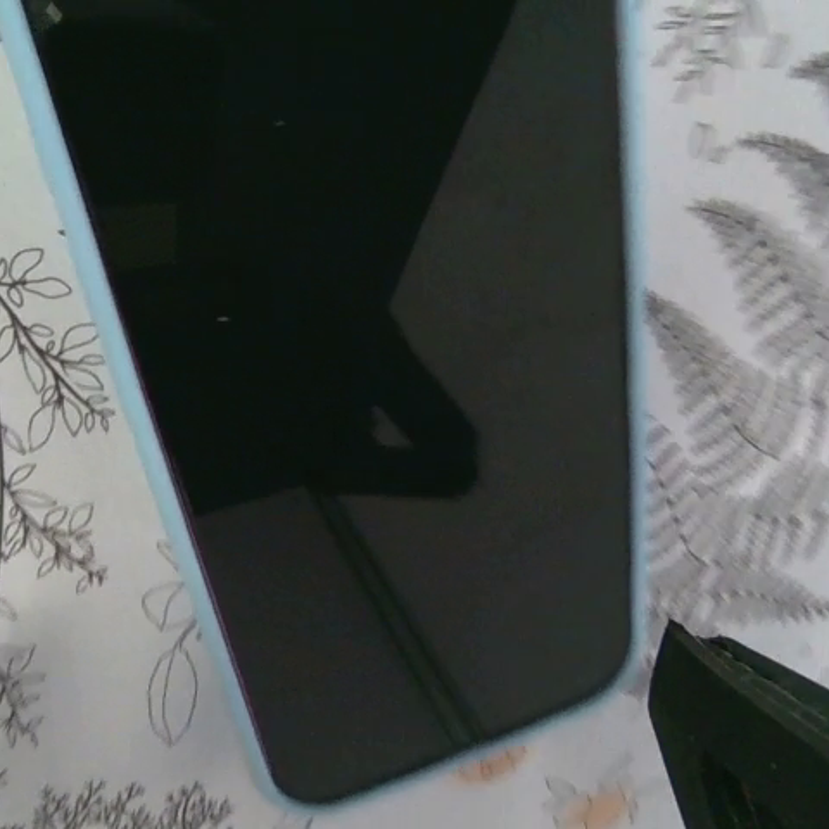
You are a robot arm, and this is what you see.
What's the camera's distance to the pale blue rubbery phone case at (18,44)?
About 8.2 cm.

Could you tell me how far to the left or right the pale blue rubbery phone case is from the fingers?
Left: 3.5 cm.

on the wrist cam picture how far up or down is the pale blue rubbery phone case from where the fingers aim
Up: 7.4 cm.

